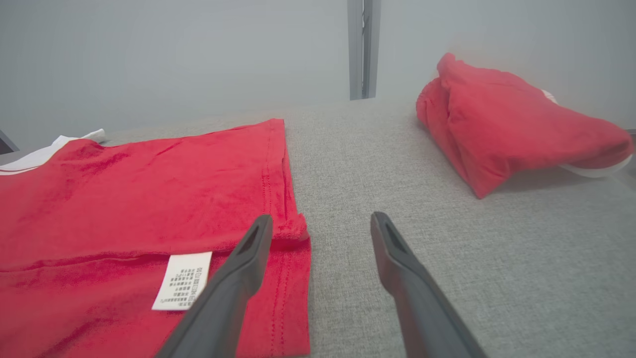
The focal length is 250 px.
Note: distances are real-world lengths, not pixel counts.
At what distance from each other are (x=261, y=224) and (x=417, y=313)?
2.48 inches

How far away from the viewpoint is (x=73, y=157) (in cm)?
24.8

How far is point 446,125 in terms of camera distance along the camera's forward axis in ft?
0.695

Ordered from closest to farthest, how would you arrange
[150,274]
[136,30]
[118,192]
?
[150,274], [118,192], [136,30]

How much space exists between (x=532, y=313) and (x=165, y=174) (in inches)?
11.51

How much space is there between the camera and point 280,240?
15.1cm

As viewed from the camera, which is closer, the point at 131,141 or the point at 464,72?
the point at 464,72

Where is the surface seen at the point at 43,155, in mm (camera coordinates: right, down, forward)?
(-388, -62, 328)

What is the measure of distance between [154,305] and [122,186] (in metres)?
0.151

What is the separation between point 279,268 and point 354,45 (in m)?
0.576

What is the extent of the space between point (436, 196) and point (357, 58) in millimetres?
507

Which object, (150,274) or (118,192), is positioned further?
(118,192)

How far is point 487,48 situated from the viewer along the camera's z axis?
56.8 centimetres

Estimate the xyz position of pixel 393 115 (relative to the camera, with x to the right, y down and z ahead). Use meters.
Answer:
(0.091, -0.101, 0.295)

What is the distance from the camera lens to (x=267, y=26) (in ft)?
1.697

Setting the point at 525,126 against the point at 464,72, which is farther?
the point at 464,72

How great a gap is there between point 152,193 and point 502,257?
0.270 metres

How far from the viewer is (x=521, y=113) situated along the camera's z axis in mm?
174

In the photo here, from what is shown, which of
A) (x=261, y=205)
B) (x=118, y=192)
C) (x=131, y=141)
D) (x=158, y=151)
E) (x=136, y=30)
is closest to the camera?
(x=261, y=205)

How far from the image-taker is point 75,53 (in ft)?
1.704

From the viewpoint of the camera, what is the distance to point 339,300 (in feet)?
0.460

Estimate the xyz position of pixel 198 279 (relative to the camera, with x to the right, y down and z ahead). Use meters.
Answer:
(-0.066, 0.044, 0.134)

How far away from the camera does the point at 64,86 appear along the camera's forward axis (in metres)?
0.562
